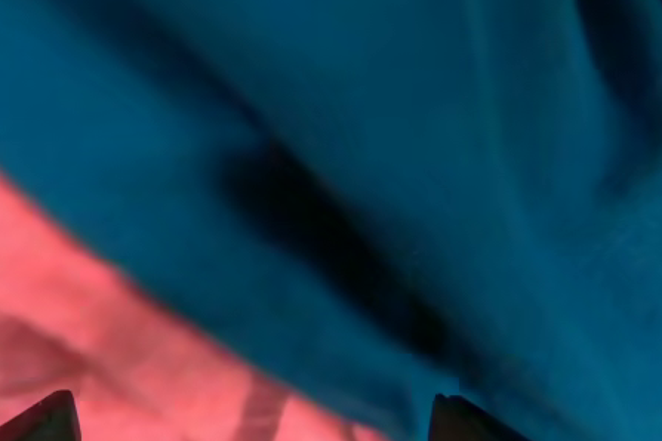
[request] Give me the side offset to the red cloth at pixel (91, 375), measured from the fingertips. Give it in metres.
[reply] Left: 0.039 m
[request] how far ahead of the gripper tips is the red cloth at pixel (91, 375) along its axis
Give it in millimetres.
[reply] Approx. 13 mm
